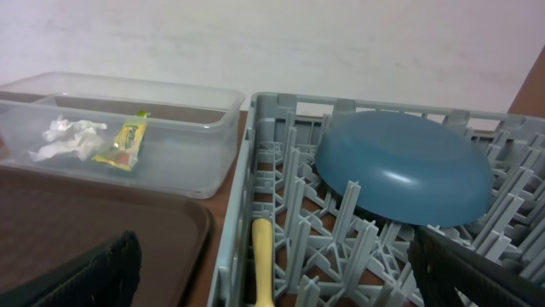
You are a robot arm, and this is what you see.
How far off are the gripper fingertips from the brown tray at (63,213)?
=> About 32.7 cm
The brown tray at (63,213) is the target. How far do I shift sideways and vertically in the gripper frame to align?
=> 24.0 cm left; 12.5 cm down
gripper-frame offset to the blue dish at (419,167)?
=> 14.7 cm right; 5.6 cm down; 17.1 cm forward
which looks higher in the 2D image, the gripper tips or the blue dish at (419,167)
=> The blue dish at (419,167)
